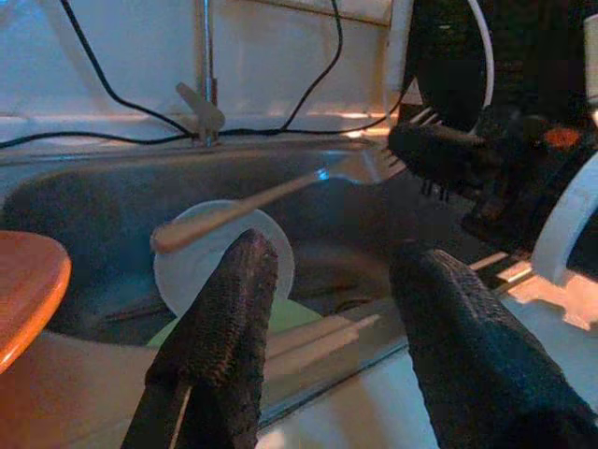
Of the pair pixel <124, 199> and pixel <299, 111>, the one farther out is pixel <299, 111>.
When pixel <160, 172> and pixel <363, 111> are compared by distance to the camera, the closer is pixel <160, 172>.
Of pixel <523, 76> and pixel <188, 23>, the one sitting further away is pixel <188, 23>.
